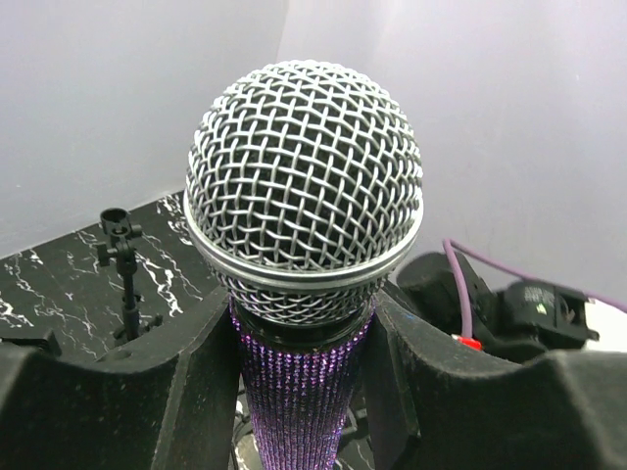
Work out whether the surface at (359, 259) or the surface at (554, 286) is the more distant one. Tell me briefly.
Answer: Farther: the surface at (554, 286)
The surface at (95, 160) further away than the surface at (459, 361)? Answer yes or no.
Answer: Yes
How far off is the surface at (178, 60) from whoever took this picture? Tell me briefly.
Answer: It's 67.7 cm away.
